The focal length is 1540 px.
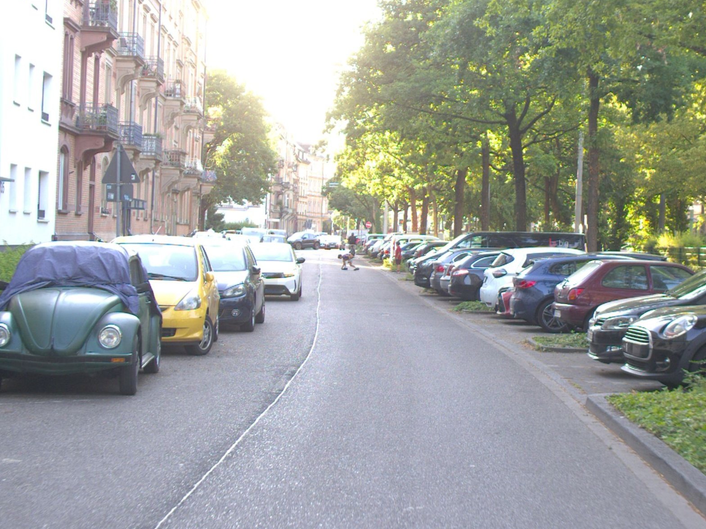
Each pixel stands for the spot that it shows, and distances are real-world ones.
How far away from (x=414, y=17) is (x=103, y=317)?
32.6 metres

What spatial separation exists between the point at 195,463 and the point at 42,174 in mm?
35534

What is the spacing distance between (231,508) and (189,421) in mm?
4367

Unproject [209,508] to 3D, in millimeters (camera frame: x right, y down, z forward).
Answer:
(-839, 1425, 9050)

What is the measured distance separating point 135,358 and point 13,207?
89.6 feet

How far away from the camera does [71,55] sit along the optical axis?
4870 centimetres

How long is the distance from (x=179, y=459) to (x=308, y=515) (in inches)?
92.6

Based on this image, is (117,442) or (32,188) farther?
(32,188)

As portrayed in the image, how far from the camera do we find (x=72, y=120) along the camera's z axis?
49193mm

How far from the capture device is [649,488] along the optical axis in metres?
9.96

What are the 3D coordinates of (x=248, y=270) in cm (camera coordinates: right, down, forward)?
(-167, 10, 2462)

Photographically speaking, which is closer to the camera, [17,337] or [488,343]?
[17,337]

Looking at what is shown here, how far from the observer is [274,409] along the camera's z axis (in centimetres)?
1427

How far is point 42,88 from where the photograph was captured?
1736 inches

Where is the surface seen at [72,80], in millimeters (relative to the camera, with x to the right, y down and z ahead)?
(-8879, -5792, 48931)

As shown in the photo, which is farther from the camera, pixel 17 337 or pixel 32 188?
pixel 32 188

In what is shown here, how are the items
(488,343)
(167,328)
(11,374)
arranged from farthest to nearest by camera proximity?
1. (488,343)
2. (167,328)
3. (11,374)

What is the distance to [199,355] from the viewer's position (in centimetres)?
2038

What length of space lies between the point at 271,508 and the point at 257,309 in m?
15.6

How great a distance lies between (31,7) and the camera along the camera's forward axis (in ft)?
138

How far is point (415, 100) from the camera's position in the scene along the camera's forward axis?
48.7 m

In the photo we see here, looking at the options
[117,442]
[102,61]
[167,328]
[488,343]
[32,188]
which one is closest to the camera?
[117,442]

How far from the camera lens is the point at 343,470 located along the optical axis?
34.3 ft
